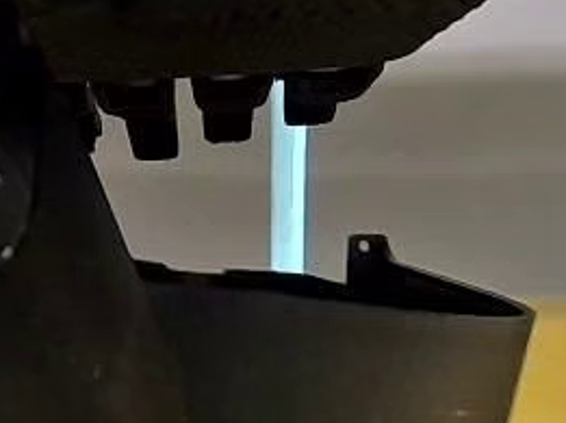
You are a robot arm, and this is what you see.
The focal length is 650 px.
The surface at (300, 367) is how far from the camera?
About 0.12 meters.

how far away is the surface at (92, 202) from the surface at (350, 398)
About 0.08 meters.

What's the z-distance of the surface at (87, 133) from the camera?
About 0.13 meters.

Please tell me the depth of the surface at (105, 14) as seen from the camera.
About 0.06 meters.

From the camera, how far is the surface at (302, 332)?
About 0.12 meters.

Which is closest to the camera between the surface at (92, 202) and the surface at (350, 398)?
The surface at (92, 202).

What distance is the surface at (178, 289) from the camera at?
About 0.11 meters.

